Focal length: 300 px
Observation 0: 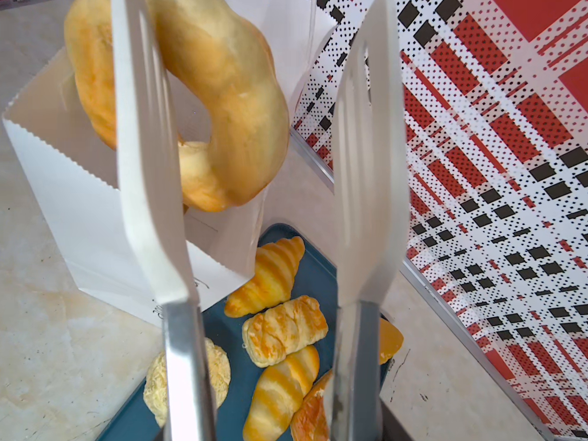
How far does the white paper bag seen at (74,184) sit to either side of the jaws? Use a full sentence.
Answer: The left-right offset of the white paper bag seen at (74,184) with respect to the end effector is 9.0 cm to the left.
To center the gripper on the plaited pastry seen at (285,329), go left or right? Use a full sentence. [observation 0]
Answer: Horizontally, the plaited pastry seen at (285,329) is offset from the gripper to the right.
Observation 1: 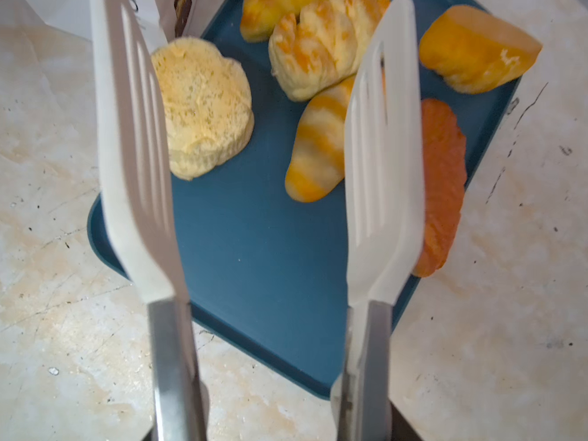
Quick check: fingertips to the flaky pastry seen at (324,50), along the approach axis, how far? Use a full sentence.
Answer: The fingertips would draw even with the flaky pastry seen at (324,50) after a forward move of 20.6 cm.
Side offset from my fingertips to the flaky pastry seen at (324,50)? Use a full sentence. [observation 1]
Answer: To be in line with the flaky pastry seen at (324,50), the fingertips should slide 4.0 cm to the right.
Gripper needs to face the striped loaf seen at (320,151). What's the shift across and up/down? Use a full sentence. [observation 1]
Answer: To point right at the striped loaf seen at (320,151), I need to shift 3.8 cm to the right and 4.0 cm up.
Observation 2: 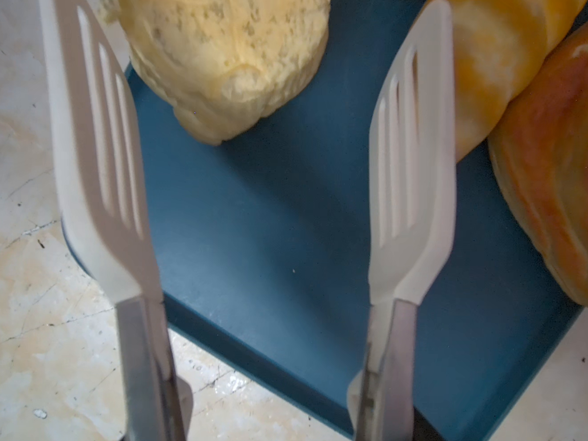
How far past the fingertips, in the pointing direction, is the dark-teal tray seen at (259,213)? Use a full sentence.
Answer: The remaining forward travel before the fingers are even with the dark-teal tray seen at (259,213) is 9.2 cm.
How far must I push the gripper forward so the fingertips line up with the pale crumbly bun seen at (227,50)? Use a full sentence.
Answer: To be level with the pale crumbly bun seen at (227,50), the gripper must still advance 6.8 cm.
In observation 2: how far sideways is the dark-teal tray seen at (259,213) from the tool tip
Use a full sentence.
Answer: Measured sideways from the fingers, the position of the dark-teal tray seen at (259,213) is 0.7 cm to the left.
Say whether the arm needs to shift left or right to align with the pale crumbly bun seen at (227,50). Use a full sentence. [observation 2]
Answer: Relative to the gripper, the pale crumbly bun seen at (227,50) is on the left.
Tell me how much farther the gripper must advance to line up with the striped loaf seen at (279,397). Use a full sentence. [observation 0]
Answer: Along the gripper's pointing direction, the striped loaf seen at (279,397) lies ahead of the fingertips by 17.3 cm.
